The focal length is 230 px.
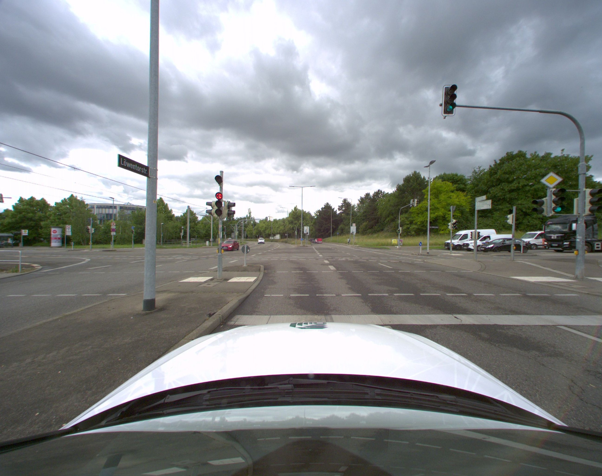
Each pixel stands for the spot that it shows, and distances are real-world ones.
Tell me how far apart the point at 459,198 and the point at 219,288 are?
5284 cm

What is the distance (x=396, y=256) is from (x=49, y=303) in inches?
748

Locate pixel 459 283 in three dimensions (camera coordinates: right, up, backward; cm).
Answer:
(505, -150, -735)

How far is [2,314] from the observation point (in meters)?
4.71

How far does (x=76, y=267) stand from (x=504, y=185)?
61.2 meters

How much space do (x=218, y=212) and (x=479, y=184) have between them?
216ft

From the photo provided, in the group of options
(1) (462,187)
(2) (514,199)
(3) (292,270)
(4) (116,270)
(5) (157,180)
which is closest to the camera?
(5) (157,180)

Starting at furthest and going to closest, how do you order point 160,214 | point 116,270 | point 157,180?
1. point 160,214
2. point 116,270
3. point 157,180

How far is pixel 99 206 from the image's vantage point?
69.1 meters

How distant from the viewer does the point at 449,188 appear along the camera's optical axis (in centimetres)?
4578

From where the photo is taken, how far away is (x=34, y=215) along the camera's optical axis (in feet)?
175

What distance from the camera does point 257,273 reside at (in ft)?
30.8

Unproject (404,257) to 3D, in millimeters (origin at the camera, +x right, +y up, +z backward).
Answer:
(7485, -1570, -17038)

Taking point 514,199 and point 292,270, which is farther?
point 514,199

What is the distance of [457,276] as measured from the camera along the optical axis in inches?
341

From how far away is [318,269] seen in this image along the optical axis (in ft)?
34.9

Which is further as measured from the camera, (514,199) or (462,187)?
(462,187)

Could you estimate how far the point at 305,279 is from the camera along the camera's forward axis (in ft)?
27.5

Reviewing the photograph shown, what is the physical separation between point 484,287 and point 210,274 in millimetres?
9556

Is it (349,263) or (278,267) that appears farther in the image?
(349,263)

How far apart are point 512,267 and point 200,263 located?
54.8ft

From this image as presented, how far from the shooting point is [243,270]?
10.4 metres

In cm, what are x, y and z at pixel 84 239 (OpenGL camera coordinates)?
(-4440, -45, -4529)
